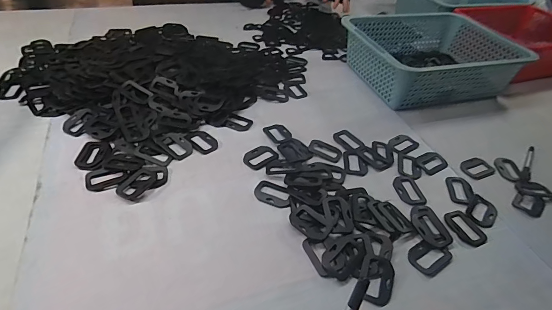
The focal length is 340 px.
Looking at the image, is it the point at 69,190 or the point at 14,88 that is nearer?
the point at 69,190

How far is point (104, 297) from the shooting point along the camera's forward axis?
0.409m

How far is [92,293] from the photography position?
0.411m

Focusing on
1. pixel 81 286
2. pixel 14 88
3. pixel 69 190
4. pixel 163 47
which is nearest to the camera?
pixel 81 286

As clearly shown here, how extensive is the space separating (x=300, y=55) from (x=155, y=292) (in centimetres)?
70.8

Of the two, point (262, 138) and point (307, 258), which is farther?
point (262, 138)

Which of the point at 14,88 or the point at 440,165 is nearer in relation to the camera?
the point at 440,165

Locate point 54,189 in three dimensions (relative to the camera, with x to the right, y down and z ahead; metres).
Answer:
(-0.333, 0.051, 0.520)

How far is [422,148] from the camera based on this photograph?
679mm

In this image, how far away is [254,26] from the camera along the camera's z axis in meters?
1.039

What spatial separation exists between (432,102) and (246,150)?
0.448 metres

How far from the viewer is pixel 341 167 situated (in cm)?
60.6

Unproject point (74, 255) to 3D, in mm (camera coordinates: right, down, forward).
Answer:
(-259, 129, 446)

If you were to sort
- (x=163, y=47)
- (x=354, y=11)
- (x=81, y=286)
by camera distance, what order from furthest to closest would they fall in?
(x=354, y=11), (x=163, y=47), (x=81, y=286)

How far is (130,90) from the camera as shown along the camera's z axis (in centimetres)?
67.6

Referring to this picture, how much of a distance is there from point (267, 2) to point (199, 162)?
802 mm

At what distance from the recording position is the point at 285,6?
3.908 feet

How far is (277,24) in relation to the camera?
107.5 centimetres

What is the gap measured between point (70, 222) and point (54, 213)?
1.14 inches

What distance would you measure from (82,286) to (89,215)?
0.111m

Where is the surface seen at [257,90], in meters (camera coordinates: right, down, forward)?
(-0.041, -0.147, 0.768)

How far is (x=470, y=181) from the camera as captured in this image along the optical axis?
23.69 inches

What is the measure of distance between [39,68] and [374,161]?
73.1 centimetres
